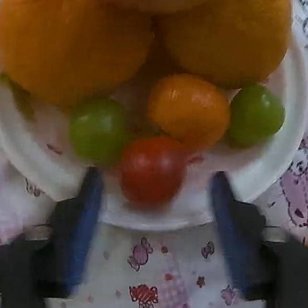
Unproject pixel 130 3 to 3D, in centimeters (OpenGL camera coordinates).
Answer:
(-0.8, 4.7, -8.4)

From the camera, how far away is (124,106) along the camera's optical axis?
0.487 feet

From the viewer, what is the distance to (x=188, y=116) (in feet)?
0.45

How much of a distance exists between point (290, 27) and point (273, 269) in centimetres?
11.9

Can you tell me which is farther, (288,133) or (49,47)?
(288,133)

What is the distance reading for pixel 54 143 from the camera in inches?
5.92

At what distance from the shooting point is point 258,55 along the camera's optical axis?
13.2 cm

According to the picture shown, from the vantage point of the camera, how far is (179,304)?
152 mm

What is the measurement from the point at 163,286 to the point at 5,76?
0.469ft

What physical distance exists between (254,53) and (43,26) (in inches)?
3.88

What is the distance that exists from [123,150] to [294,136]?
0.10 meters

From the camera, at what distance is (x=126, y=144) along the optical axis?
146 mm

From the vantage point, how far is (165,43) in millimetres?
139

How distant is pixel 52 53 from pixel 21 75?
2.3cm

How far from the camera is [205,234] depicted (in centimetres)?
16.4

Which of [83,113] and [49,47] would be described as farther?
[83,113]

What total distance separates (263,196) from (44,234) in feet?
0.43

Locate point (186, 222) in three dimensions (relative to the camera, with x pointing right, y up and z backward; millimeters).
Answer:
(15, -33, -137)

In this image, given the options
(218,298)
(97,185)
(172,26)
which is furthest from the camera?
(218,298)

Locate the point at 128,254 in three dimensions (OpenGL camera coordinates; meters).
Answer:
(-0.014, -0.055, -0.153)

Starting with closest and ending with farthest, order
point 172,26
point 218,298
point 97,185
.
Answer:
point 97,185 → point 172,26 → point 218,298

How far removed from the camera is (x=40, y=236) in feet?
0.27

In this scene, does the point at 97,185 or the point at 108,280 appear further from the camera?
the point at 108,280
